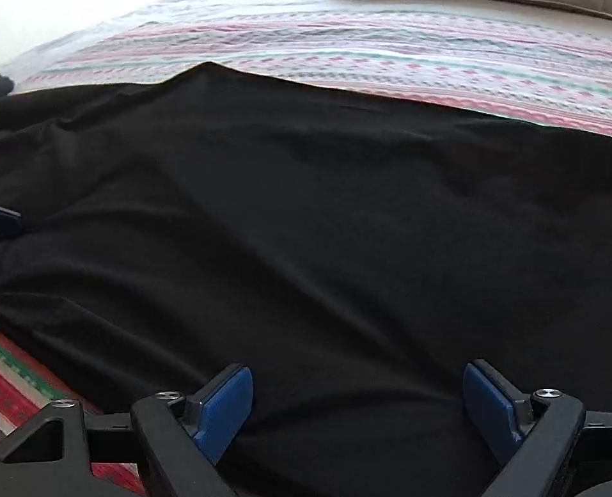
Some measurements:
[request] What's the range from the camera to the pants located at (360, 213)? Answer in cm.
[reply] 23.1cm.
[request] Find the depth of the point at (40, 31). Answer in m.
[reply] 1.528m.
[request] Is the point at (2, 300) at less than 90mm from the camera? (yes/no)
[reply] No.
